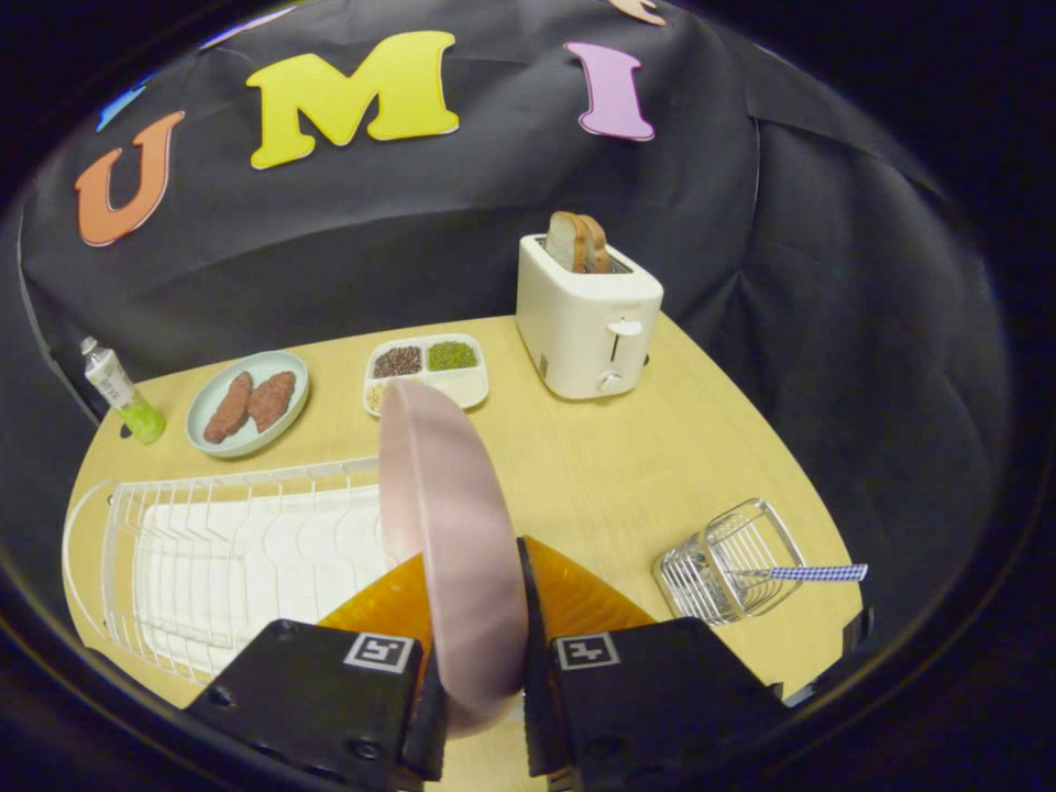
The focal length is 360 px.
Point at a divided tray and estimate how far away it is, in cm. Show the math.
Position in the image: (426, 372)
Edges: (364, 380), (487, 367)
Size in pixels = √((487 − 364)² + (380 − 367)²) = 124 px
Physical size ≈ 17.7 cm
Distance from the camera = focal length × physical size ÷ size in pixels = 360 × 17.7 ÷ 124 = 51.4 cm
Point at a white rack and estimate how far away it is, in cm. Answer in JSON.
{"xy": [215, 562], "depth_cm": 25.8}
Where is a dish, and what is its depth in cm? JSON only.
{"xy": [248, 403], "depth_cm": 43.7}
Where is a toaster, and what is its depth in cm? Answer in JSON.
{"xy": [585, 319], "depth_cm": 34.8}
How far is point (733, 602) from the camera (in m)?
0.166
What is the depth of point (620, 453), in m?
0.380
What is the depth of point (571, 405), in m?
0.443
